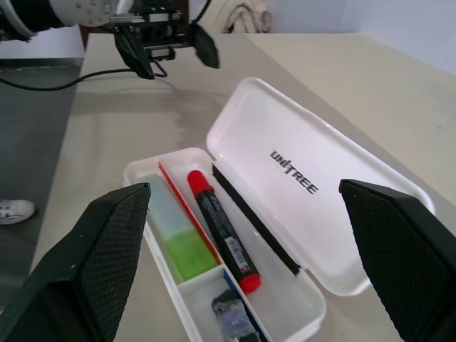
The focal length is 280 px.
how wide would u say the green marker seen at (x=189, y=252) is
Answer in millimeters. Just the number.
26
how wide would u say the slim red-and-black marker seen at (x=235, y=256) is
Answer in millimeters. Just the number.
17
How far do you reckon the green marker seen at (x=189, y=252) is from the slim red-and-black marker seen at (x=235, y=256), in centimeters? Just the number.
3.5
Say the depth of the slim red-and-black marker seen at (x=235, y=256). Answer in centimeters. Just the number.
21.1
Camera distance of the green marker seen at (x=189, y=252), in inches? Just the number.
8.3
